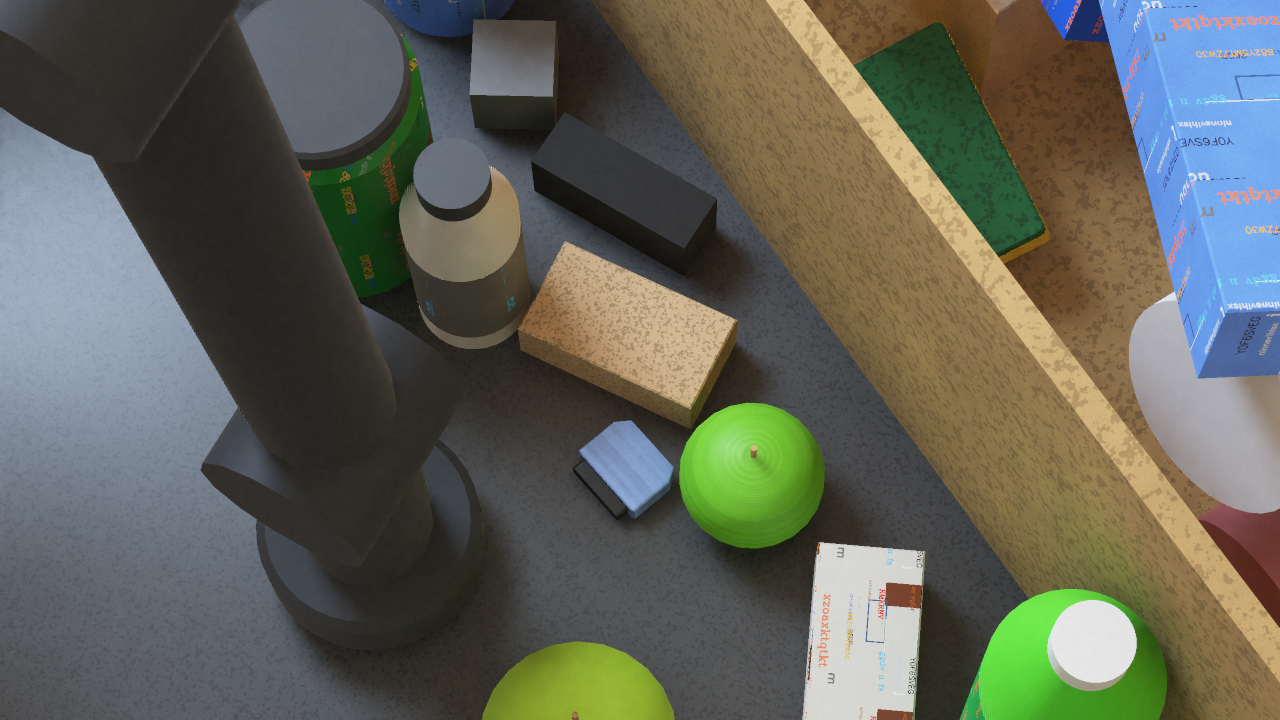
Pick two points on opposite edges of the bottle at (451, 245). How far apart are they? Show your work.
Real span ≈ 4.7 cm
Opposite edges: (406, 253), (522, 233)
Span in the image = √((522 - 406)² + (253 - 233)²) = 118 px
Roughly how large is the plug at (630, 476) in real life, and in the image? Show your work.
Real span ≈ 3.8 cm
Opposite edges: (595, 437), (653, 503)
Span in the image = √((653 - 595)² + (503 - 437)²) = 88 px
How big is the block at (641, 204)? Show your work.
Real span ≈ 8.2 cm
Opposite edges: (541, 146), (706, 241)
Span in the image = √((706 - 541)² + (241 - 146)²) = 190 px
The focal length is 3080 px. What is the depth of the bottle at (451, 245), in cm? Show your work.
Distance from the camera = focal length × real span / span in the image = 3080 × 4.7 / 118 = 122.7 cm
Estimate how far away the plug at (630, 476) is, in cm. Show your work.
Distance from the camera = focal length × real span / span in the image = 3080 × 3.8 / 88 = 133.0 cm
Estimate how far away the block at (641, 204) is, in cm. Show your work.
Distance from the camera = focal length × real span / span in the image = 3080 × 8.2 / 190 = 132.9 cm
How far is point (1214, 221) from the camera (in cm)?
107.3
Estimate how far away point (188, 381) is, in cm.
131.8
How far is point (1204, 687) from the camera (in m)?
1.127
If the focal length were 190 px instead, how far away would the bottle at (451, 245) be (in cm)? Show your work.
Distance from the camera = focal length × real span / span in the image = 190 × 4.7 / 118 = 7.6 cm
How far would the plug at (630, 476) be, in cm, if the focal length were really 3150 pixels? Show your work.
Distance from the camera = focal length × real span / span in the image = 3150 × 3.8 / 88 = 136.0 cm
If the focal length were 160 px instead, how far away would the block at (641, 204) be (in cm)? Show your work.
Distance from the camera = focal length × real span / span in the image = 160 × 8.2 / 190 = 6.9 cm
